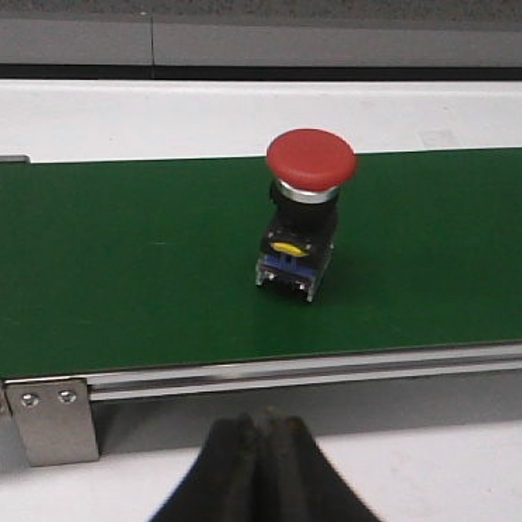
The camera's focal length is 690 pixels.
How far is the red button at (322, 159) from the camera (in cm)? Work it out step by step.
Physical size ≈ 3.7 cm
Endpoints: (267, 159), (355, 159)
Apparent size = 355 − 267 = 88 px
Distance from the camera = focal length × physical size / apparent size = 690 × 3.7 / 88 = 29.0 cm
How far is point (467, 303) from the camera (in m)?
0.344
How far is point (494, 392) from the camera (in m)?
0.396
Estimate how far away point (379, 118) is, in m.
0.575
